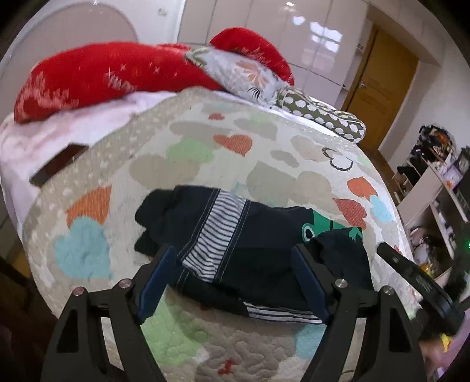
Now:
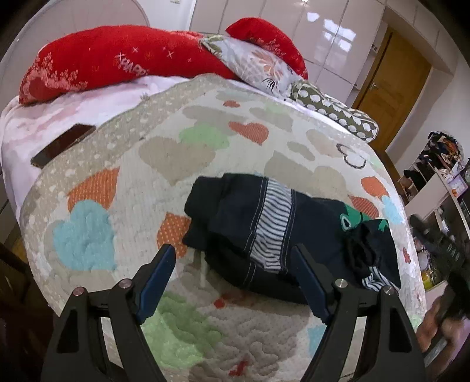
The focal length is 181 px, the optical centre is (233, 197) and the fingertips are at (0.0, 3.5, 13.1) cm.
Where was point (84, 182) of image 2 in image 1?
[80, 199]
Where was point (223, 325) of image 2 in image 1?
[209, 326]
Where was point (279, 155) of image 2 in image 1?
[262, 164]
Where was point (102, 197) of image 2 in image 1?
[97, 213]
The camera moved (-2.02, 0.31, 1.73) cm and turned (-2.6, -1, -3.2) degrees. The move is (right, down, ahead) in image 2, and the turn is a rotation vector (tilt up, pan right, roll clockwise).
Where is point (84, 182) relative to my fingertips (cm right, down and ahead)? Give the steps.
In image 1: (80, 199)
Lens distortion: too large to triangulate
Estimated depth ~ 18.2 cm
Right of the camera ~ -20.0 cm
Down from the camera ~ -2.1 cm
From the fingertips = (right, down, depth) - fingertips = (-20.0, -2.1, 18.2) - (0.0, 3.5, 13.1) = (-20.0, -5.6, 5.1) cm
Between the fingers? no
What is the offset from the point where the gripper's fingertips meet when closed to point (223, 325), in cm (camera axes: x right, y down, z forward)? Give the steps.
In image 1: (209, 326)
Lens distortion: too large to triangulate
Estimated depth ~ 13.7 cm
Right of the camera ~ -0.9 cm
Down from the camera ~ 11.9 cm
From the fingertips = (right, down, depth) - fingertips = (-0.9, 11.9, 13.7) - (0.0, 3.5, 13.1) = (-0.9, 8.4, 0.6) cm
Between the fingers? no
